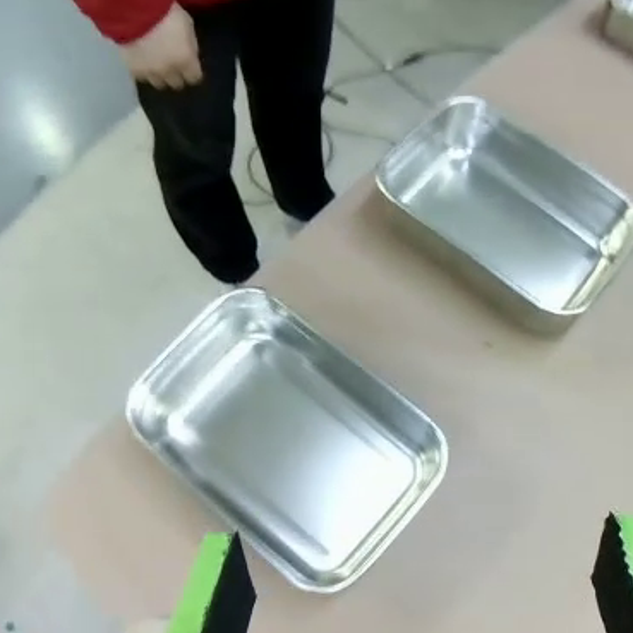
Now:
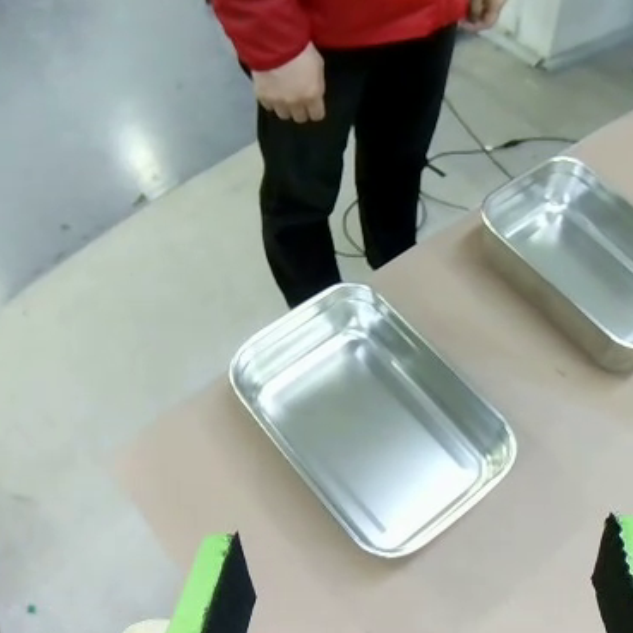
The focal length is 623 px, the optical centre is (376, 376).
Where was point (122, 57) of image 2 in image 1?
[2, 38]
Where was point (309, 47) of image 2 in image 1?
[174, 7]
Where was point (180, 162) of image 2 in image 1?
[75, 135]
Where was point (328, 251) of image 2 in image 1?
[235, 205]
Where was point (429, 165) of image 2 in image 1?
[329, 95]
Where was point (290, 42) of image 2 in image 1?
[152, 7]
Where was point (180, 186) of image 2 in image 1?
[79, 160]
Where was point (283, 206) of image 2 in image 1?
[179, 171]
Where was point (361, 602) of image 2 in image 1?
[311, 629]
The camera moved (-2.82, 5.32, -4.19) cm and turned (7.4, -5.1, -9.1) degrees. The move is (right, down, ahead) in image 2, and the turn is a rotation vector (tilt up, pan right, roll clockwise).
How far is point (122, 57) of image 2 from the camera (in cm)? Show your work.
Same point in image 1: (2, 38)
Lens distortion: too large to triangulate
Depth ≈ 210.2 cm
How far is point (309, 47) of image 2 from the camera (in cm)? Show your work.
Same point in image 1: (174, 7)
Lens distortion: too large to triangulate
Depth ≈ 69.8 cm
